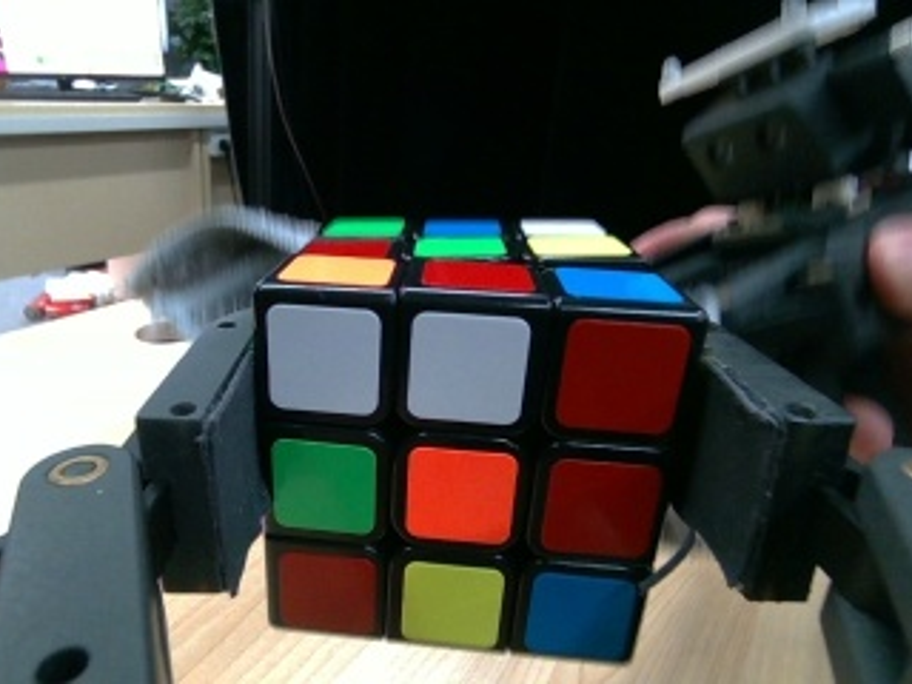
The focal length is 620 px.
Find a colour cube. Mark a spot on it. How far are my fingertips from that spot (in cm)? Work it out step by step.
Where the fingertips would meet: pixel (448, 382), depth ≈ 11.4 cm
Colour cube: pixel (477, 343), depth ≈ 8.2 cm
Ahead = object depth − fingertip depth = 8.2 − 11.4 = -3.2 cm
Right of the fingertips ≈ 0.1 cm
Down from the fingertips ≈ -0.7 cm
Total distance = √(ahead² + right² + down²) = √((-3.2)² + 0.1² + (-0.7)²) = 3.3 cm
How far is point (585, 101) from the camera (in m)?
1.184
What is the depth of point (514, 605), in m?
0.093
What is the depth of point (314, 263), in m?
0.093
